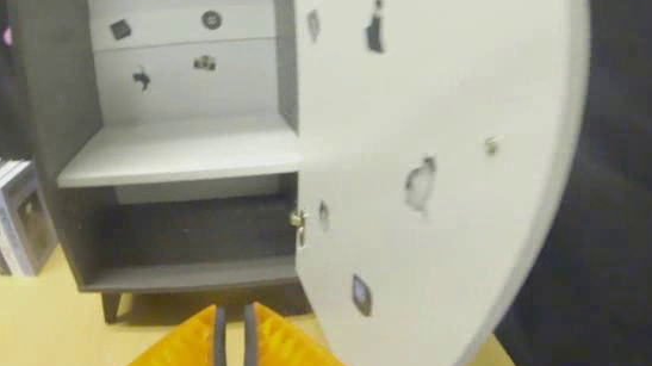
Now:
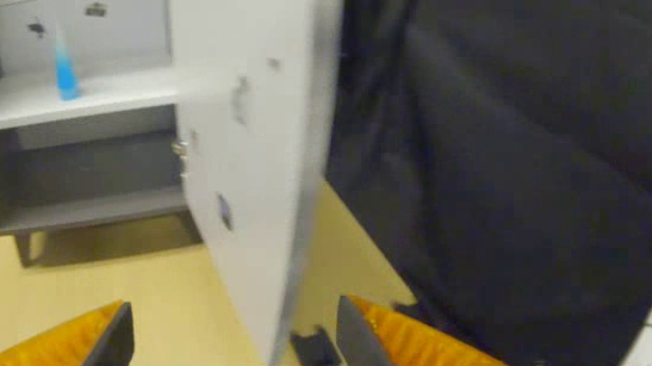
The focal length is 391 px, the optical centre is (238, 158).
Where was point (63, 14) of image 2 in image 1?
[170, 65]
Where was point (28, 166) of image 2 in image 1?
[122, 222]
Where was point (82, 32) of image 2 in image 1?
[190, 87]
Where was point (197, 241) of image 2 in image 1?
[304, 311]
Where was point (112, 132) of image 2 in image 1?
[216, 192]
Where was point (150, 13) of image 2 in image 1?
[263, 68]
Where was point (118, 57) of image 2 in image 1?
[228, 114]
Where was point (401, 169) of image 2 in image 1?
hidden
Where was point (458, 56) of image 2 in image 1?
hidden
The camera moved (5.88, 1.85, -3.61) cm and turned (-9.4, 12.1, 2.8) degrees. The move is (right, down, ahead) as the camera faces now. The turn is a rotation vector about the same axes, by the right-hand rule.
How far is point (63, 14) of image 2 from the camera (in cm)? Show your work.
Match in image 1: (170, 65)
Lens distortion: too large to triangulate
Depth ~ 64.3 cm
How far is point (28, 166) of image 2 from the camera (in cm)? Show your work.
Match in image 1: (122, 222)
Lens distortion: too large to triangulate
Depth ~ 70.6 cm
